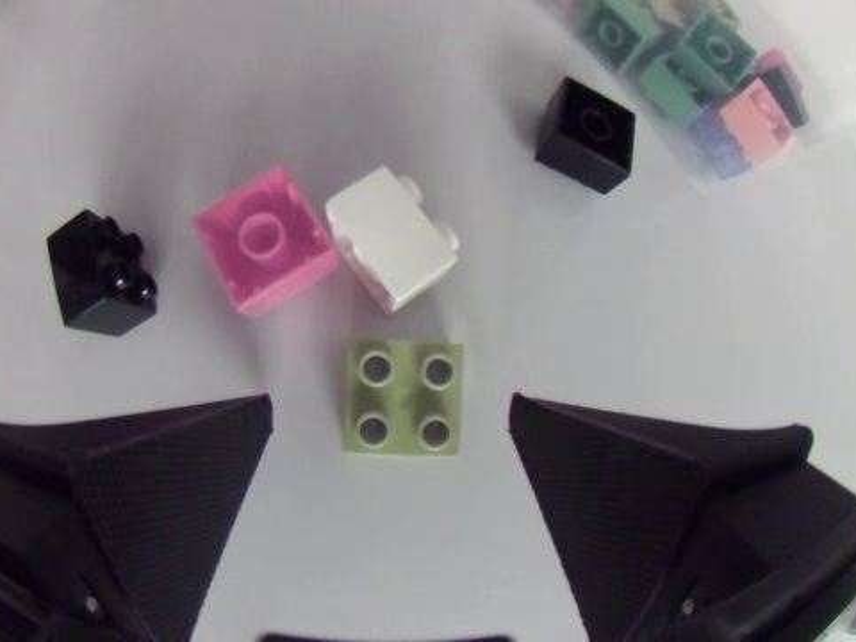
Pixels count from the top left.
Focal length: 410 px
Input: hey, in this photo is the pink brick at pixel [264, 239] on the left or right side of the lone black brick at pixel [104, 270]?
1. left
2. right
Output: 2
Input: Which side of the image would the white brick at pixel [389, 239] move toward on its way to the lone black brick at pixel [104, 270], the left or the right?
1. right
2. left
Output: 2
Input: Is the green brick at pixel [402, 396] narrower than 4.5 cm or not?
1. Yes
2. No
Output: 1
Input: If the lone black brick at pixel [104, 270] stays put, which way does the green brick at pixel [402, 396] go to reach it, right or left?
1. right
2. left
Output: 2
Input: Which vertical direction in the frame gets the green brick at pixel [402, 396] over to the lone black brick at pixel [104, 270]?
1. down
2. up
Output: 2
Input: Starting from the white brick at pixel [389, 239], which way in the image do you go to reach the green brick at pixel [402, 396]: up or down?
1. up
2. down
Output: 2
